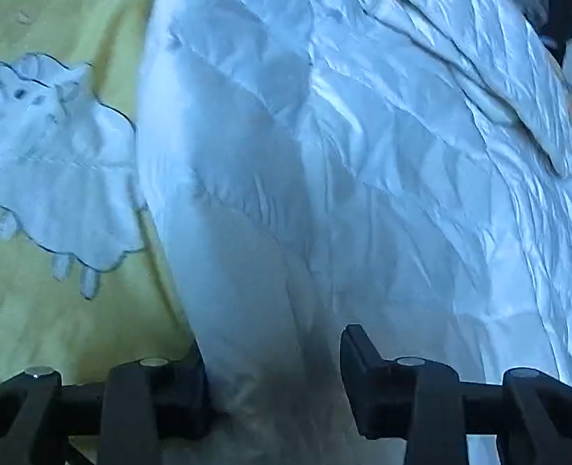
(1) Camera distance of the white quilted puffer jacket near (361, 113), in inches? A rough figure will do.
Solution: ~9 inches.
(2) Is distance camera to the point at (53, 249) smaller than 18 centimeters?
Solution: Yes.
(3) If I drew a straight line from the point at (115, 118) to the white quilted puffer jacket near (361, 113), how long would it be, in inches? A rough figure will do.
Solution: ~5 inches.
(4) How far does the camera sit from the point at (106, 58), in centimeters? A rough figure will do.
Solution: ~17 centimeters.
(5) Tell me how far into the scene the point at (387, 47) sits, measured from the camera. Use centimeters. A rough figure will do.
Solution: ~29 centimeters.
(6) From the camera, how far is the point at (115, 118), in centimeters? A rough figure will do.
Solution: ~16 centimeters.
